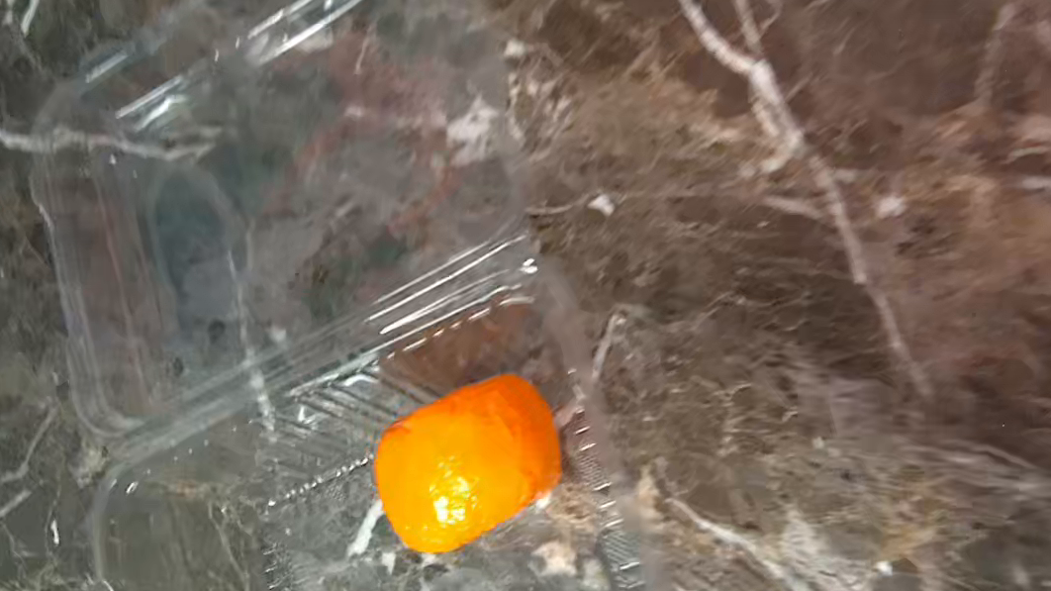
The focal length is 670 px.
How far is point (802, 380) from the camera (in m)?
0.22
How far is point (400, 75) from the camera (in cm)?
28.2
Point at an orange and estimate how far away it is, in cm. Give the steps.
Position in the image: (472, 453)
Endpoints: (384, 509), (552, 415)
Size in the image = √((552 − 384)² + (509 − 415)²) = 193 px
Physical size ≈ 5.7 cm
Depth = focal length × physical size ÷ size in the image = 670 × 5.7 ÷ 193 = 19.8 cm
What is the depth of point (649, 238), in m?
0.24
